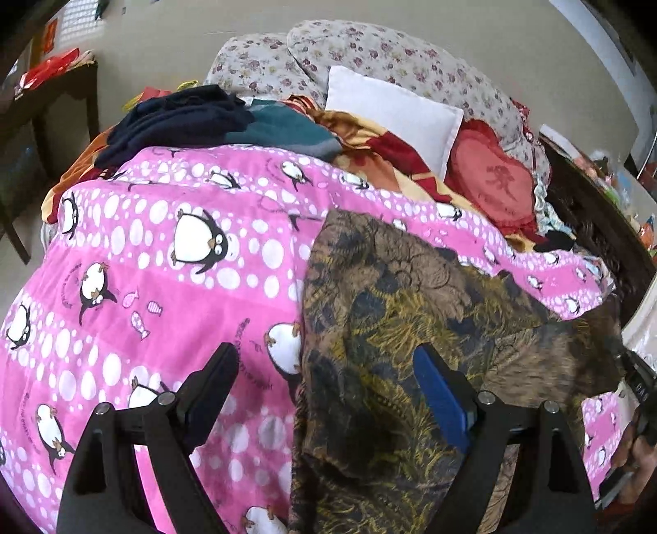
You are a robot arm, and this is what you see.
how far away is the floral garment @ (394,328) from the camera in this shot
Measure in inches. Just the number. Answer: 7.0
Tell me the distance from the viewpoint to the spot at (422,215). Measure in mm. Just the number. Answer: 395
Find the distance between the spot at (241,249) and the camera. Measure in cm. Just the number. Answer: 18.0
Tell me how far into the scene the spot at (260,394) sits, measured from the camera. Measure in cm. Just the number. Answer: 15.2
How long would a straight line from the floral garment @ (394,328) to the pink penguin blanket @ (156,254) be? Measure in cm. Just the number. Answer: 19.7
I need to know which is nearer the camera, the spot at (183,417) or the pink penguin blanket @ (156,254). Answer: spot at (183,417)
